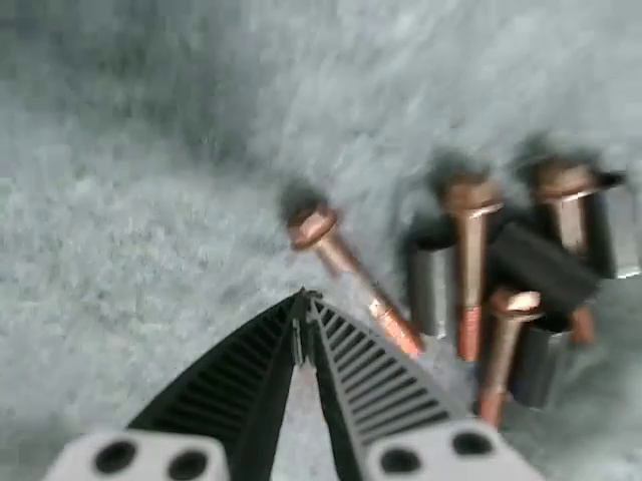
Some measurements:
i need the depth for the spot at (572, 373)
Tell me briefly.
0.181 meters, roughly.
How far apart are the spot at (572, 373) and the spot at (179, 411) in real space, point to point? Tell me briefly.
Just about 0.160 meters.
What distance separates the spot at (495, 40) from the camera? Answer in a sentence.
That's 0.151 meters.
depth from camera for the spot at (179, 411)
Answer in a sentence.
I'd estimate 0.088 meters.
